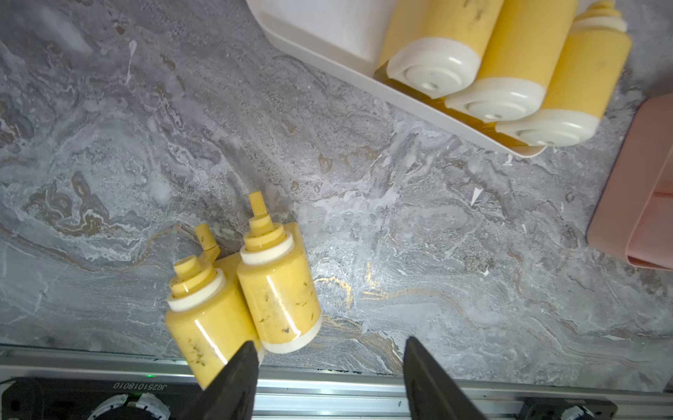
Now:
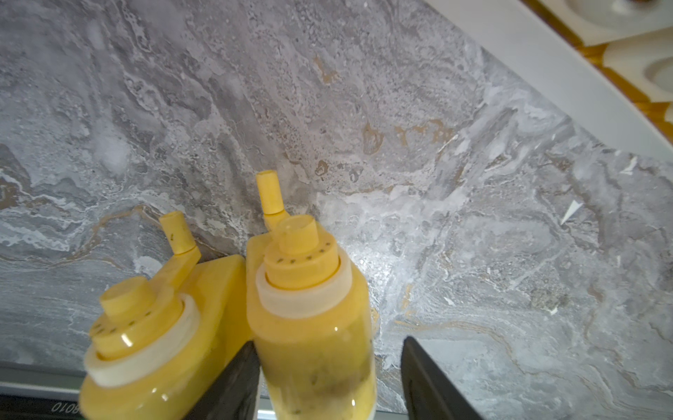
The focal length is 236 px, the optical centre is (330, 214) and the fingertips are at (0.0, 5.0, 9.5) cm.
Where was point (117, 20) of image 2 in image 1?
[164, 114]
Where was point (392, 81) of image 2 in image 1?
[332, 127]
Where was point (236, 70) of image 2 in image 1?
[234, 133]
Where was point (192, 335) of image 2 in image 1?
[222, 287]
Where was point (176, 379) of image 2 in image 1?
[215, 305]
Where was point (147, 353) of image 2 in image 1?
[199, 293]
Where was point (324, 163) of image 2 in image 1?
[296, 183]
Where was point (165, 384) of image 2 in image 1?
[209, 309]
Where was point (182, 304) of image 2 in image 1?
[216, 272]
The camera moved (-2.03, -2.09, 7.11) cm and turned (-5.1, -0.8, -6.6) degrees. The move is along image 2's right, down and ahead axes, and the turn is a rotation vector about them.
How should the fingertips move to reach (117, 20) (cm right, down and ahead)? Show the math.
Match in image 1: (164, 114)
Lens distortion: small
Corrected for the turn = (164, 114) rotated by (5.1, 0.8, 6.6) degrees = (175, 70)
Parallax in x = 175 - 117 = 58 px
Pixels from centre = 175 - 330 = -155 px
Depth = (focal length · move right - pixels from centre · move ahead) / parallax = (236 · (-2.03) - (-155) · 7.11) / 58 = (-479.08 - (-1102.05)) / 58 = 622.97 / 58 = 10.7 cm
Right of the camera ≈ -9.6 cm
Down from the camera ≈ -8.3 cm
Offset = (right, down, depth) - fingertips = (-9.6, -8.3, 10.7) - (0.0, 5.0, 9.5) = (-9.6, -13.3, 1.2) cm
Between the fingers? no
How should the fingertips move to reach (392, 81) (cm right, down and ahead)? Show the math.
Match in image 1: (332, 127)
Lens distortion: small
Corrected for the turn = (332, 127) rotated by (5.1, 0.8, 6.6) degrees = (347, 103)
Parallax in x = 347 - 392 = -45 px
Pixels from centre = 347 - 330 = 17 px
Depth = (focal length · move right - pixels from centre · move ahead) / parallax = (236 · (-2.03) - 17 · 7.11) / (-45) = (-479.08 - 120.87) / (-45) = -599.95 / (-45) = 13.3 cm
Right of the camera ≈ 3.5 cm
Down from the camera ≈ -7.1 cm
Offset = (right, down, depth) - fingertips = (3.5, -7.1, 13.3) - (0.0, 5.0, 9.5) = (3.5, -12.1, 3.8) cm
Between the fingers? no
